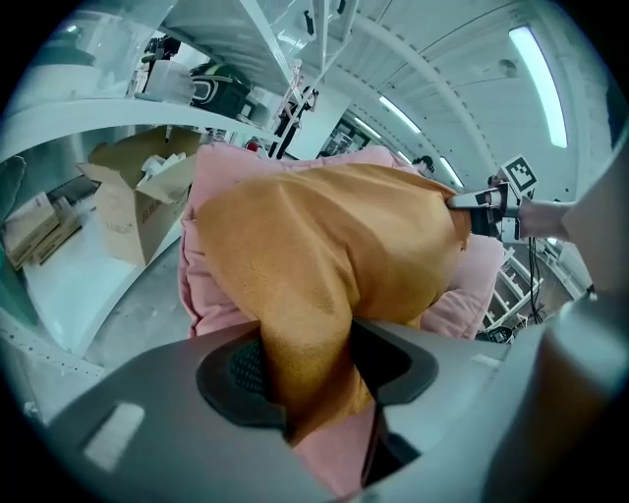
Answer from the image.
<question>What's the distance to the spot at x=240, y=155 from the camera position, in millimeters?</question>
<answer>257</answer>
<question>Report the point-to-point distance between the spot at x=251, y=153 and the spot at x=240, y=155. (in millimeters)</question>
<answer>23</answer>
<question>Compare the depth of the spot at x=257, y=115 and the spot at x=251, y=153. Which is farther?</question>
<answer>spot at x=257, y=115</answer>
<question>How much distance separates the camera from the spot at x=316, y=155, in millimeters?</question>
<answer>4849</answer>
